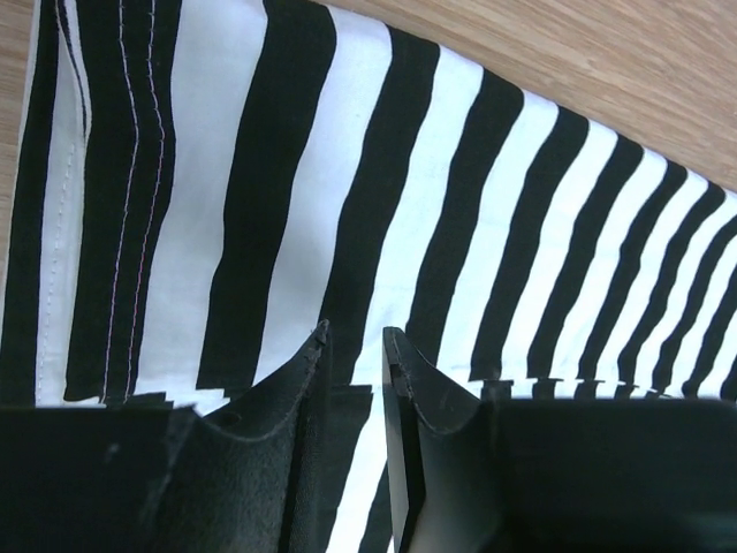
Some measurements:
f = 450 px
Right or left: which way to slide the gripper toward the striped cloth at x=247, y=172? Hmm, left.
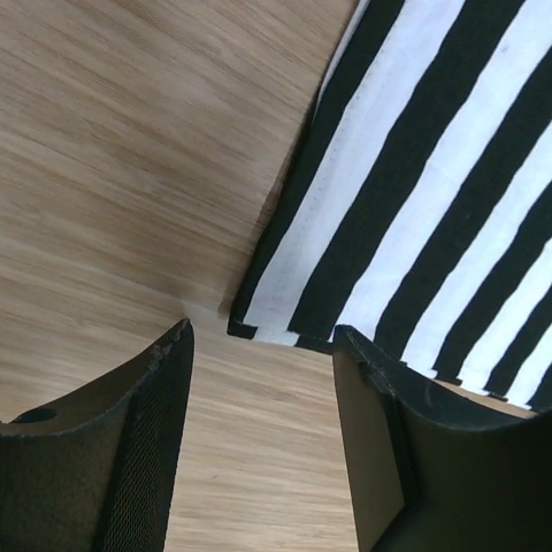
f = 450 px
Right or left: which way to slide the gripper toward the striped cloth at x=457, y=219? Hmm, right.
